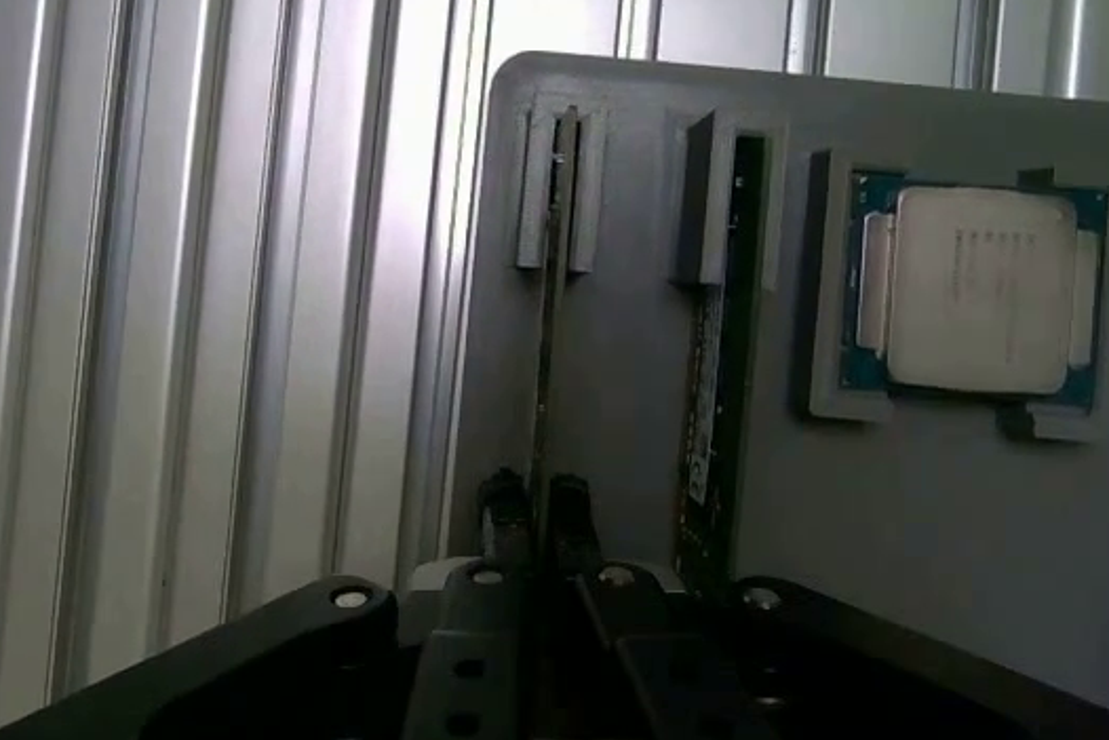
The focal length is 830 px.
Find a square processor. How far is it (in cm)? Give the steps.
Location: (968, 279)
Edges: (848, 280), (1094, 300)
Apparent span = sqrt((1094 - 848)^2 + (300 - 280)^2) = 247 px
Actual span: about 5.1 cm
Distance from the camera = focal length * actual span / apparent span = 830 * 5.1 / 247 = 17.1 cm
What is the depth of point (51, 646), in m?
0.192
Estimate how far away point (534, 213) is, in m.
0.170
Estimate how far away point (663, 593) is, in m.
0.105
